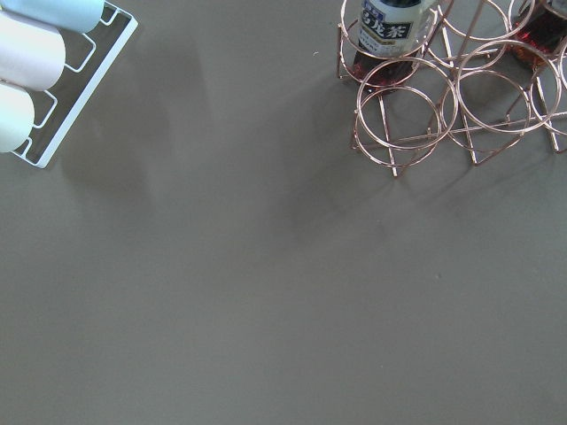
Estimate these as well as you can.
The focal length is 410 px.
Give me the depth of point (x=533, y=397). Report lengths in m. A rough figure will do. Return JSON. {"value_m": 0.42}
I'm wondering how far point (x=283, y=367) is from point (x=360, y=223). Report lengths in m. A rough figure will do. Return JSON. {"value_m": 0.18}
How far is point (x=533, y=397) to point (x=275, y=249)? Report lengths in m. A rough figure will do. Return JSON. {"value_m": 0.31}
What depth would a depth sensor at the camera report for point (x=283, y=367)? Report lengths in m. A rough figure will do. Return JSON. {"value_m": 0.45}
From the camera, how far is point (x=39, y=104)? Report lengths in m. A rough figure will do. Return JSON. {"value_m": 0.53}
